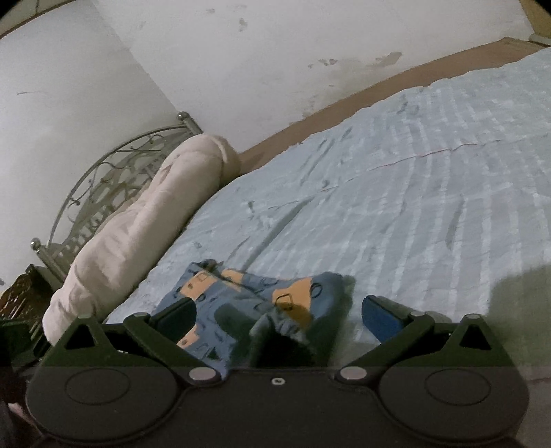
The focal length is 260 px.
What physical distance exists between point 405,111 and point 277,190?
0.249m

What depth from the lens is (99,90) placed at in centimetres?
133.0

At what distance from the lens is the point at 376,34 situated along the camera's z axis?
2.809 ft

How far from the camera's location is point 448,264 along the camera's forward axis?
0.120 meters

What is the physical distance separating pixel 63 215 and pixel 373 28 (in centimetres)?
197.0

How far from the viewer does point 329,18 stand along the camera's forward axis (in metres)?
0.890

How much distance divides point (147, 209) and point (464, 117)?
2.582 ft

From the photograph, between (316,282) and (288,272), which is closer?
(316,282)

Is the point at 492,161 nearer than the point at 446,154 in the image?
Yes

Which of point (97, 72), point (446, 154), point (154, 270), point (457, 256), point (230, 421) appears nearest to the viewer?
point (230, 421)

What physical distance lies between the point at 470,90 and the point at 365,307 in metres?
0.337

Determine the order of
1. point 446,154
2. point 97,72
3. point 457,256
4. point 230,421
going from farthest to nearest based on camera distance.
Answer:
point 97,72 → point 446,154 → point 457,256 → point 230,421

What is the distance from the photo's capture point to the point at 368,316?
4.74 inches

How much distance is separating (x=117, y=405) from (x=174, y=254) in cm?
60.3

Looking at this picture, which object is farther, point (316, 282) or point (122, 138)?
point (122, 138)

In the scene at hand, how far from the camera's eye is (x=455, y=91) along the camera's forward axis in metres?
0.258

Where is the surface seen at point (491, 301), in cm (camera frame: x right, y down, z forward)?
(9.6, 2.9, 8.4)

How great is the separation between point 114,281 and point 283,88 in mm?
1313

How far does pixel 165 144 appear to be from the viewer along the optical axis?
66.70 inches

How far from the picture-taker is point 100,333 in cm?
6.5

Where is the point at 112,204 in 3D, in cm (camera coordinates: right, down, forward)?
(-108.6, -21.7, 141.9)

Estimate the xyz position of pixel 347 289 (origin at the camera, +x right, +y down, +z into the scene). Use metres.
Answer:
(0.044, 0.034, 0.161)

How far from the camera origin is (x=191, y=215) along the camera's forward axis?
833 millimetres
